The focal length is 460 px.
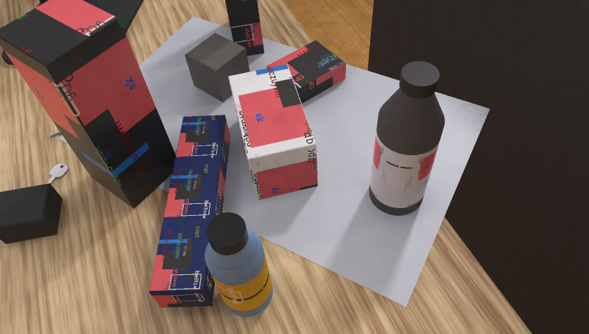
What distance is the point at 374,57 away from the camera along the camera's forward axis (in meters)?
1.253

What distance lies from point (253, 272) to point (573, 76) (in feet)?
1.883

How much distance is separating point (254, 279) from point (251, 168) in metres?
0.123

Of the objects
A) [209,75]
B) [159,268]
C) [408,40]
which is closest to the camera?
[159,268]

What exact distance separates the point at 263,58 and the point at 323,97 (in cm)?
11.6

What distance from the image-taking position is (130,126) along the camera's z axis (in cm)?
44.7

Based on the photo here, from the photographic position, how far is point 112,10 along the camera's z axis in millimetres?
729

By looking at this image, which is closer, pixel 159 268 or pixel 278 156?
pixel 159 268

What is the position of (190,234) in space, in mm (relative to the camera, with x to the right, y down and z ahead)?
(-99, 64, 440)

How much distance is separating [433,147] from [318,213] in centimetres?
14.5

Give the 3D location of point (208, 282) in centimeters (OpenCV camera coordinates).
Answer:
(-7.9, 10.5, 42.1)

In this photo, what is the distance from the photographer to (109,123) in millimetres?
424

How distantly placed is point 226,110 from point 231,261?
0.927 ft

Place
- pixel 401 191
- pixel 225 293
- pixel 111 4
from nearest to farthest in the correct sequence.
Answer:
pixel 225 293 → pixel 401 191 → pixel 111 4

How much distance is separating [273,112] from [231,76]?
0.076 meters

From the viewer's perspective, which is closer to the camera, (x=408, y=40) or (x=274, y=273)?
(x=274, y=273)

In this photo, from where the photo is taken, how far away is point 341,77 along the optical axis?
607 millimetres

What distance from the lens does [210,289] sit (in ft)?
1.413

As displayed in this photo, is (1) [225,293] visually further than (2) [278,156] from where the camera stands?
No

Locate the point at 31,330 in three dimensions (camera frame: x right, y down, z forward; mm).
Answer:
(-246, 152, 432)

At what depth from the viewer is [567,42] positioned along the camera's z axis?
658mm

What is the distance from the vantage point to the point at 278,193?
1.650 ft

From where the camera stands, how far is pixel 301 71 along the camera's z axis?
58.8 cm
